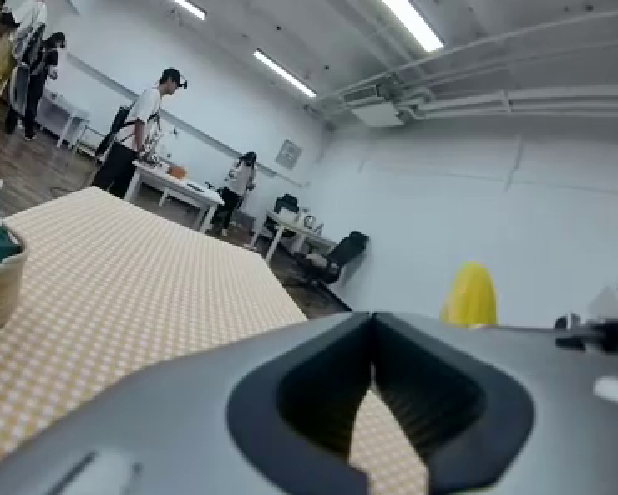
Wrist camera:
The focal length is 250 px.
From this vantage point, how far off is the spot at pixel (374, 96) in m? 2.93 m
How far apart, point to point, are the spot at pixel (431, 149) and the spot at pixel (281, 206) in m? 3.02 m
What's the camera depth reading for the spot at pixel (281, 206) in m? 4.93 m
Work out whether the spot at pixel (582, 62) or the spot at pixel (279, 124) is the more distant one. the spot at pixel (279, 124)
Need depth of the spot at pixel (431, 149) from the camera. Give it in m. 2.85 m
Not the pixel distance, the real one: how far is the spot at pixel (279, 124) from the spot at pixel (319, 17) in m? 2.51 m
